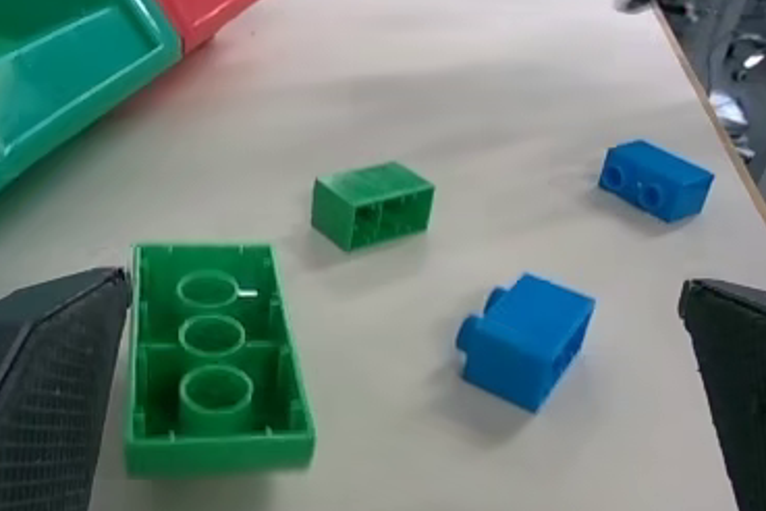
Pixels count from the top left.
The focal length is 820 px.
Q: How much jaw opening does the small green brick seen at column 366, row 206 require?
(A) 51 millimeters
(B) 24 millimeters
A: (B)
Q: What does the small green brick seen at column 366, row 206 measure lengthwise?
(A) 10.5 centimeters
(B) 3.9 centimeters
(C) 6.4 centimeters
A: (B)
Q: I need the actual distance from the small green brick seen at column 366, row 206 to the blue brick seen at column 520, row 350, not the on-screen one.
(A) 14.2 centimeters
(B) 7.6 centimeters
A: (B)
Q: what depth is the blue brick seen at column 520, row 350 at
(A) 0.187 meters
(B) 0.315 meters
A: (A)
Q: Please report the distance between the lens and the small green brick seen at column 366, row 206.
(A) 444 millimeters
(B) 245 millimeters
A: (B)
